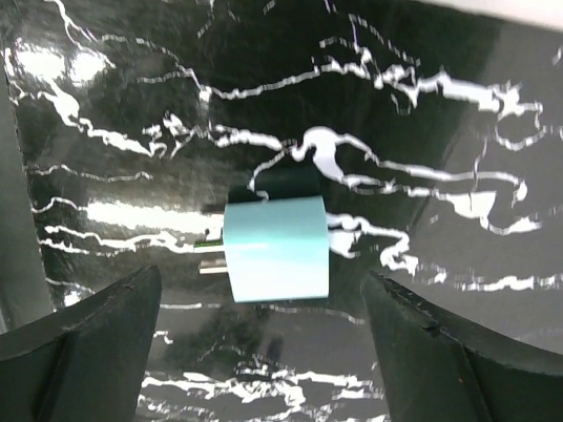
**How far does the camera sit from the pale teal cube adapter located at x=276, y=250? Reply in plain English.**
It's roughly 0.166 m from the lens.

**Along the viewing direction, how far away is the spot at pixel x=513, y=368? Reply in plain English.**
Looks like 0.067 m.

**The spot at pixel x=133, y=171 or the spot at pixel x=559, y=232, which one's closer? Reply in plain English.**
It's the spot at pixel x=133, y=171.

**For my depth test, please say which of the spot at pixel x=508, y=395 and the spot at pixel x=513, y=40 is the farther object. Reply in plain English.**
The spot at pixel x=513, y=40, I'd say.

**Please tell me the depth of the spot at pixel x=370, y=5 as seen from the camera. Reply in plain English.**
Its depth is about 0.141 m.

**depth of the spot at pixel x=492, y=71
Reply in plain English.**
About 0.156 m from the camera.

